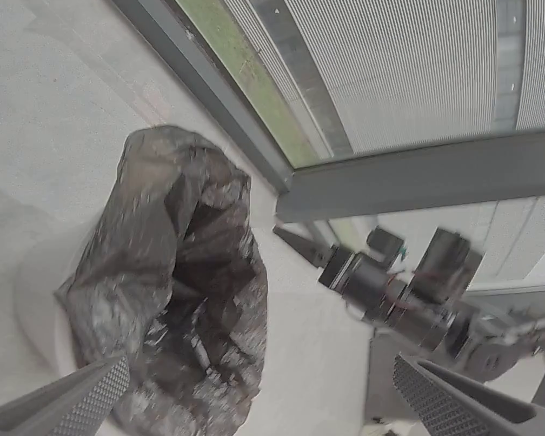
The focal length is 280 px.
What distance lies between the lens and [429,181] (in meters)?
0.64

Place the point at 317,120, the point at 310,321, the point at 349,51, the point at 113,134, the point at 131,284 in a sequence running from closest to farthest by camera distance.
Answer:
the point at 131,284 < the point at 113,134 < the point at 349,51 < the point at 317,120 < the point at 310,321

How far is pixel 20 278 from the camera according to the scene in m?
0.27

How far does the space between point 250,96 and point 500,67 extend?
575 mm

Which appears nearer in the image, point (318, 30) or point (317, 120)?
point (318, 30)

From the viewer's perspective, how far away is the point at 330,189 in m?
0.76

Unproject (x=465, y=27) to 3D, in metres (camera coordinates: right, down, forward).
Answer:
(0.371, -0.364, 0.413)

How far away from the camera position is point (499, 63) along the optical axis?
452 millimetres

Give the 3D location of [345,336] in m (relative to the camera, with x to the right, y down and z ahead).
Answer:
(0.397, 0.638, 1.429)

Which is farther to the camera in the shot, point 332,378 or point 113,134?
point 332,378

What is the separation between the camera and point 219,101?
1.883ft

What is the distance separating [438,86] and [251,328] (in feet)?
2.04

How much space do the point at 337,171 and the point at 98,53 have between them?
633 millimetres

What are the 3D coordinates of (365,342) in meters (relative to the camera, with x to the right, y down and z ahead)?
(0.673, 0.886, 1.862)

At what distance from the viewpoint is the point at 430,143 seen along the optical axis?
68.1 cm

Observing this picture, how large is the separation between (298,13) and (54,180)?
0.50 meters

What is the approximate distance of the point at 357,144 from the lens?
2.412 feet

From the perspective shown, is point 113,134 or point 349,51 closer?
point 113,134

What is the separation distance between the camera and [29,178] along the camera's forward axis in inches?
11.11

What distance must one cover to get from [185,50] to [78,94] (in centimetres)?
23.5

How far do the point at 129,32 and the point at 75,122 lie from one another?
0.691 ft

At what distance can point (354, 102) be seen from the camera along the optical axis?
624 millimetres

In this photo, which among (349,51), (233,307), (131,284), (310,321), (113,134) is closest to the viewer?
(131,284)
